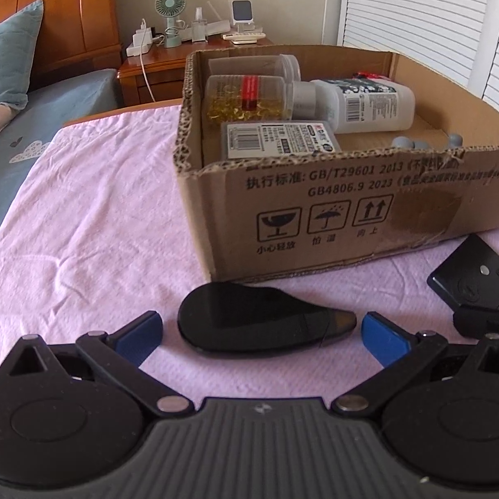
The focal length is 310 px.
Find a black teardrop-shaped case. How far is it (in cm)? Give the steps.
Pixel: (230, 318)
Edges: (178, 314), (354, 327)
Size in the image = √((354 - 178)² + (327 - 314)²) = 176 px
Physical size ≈ 8.7 cm
Depth = focal length · physical size / size in the image = 310 · 8.7 / 176 = 15.3 cm
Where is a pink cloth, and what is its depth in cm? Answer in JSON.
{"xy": [92, 246], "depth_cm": 18.5}
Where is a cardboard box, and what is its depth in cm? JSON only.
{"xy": [262, 219], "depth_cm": 13.3}
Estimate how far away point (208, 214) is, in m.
0.124
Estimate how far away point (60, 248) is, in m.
0.184
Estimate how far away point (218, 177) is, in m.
0.112
